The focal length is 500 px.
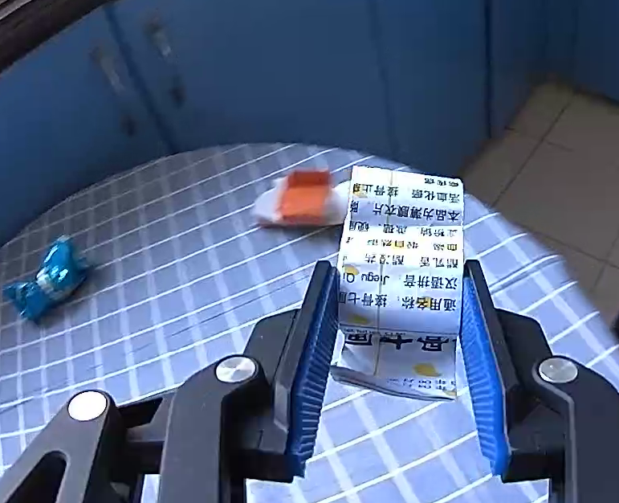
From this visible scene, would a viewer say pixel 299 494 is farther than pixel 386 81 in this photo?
No

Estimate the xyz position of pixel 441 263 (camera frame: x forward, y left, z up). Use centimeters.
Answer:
(11.2, -3.0, -0.3)

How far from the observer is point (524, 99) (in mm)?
1220

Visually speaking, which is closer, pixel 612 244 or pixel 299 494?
pixel 299 494

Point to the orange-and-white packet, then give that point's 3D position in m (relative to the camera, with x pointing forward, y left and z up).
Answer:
[303,199], at (0.336, 0.004, 0.035)

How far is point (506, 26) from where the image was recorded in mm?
970

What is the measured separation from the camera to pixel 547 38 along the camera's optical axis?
116.8cm

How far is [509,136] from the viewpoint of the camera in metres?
1.188

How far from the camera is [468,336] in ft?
0.331

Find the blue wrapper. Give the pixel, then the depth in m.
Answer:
[50,288], 0.351 m

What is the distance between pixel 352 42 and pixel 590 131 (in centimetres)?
82.5

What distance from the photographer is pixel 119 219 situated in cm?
41.2

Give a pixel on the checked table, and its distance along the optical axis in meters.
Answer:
(31, 376), 0.329 meters

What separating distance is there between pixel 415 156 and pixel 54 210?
694mm

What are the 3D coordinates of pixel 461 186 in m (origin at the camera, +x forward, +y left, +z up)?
(0.118, -0.037, 0.016)

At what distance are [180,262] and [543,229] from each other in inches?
34.39

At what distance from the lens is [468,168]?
1.151 meters

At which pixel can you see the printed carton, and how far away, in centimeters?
(402, 280), 11.2 centimeters

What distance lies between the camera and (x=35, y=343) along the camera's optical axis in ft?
1.139

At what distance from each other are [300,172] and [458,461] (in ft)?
0.698

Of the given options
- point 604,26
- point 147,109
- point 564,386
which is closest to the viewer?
point 564,386
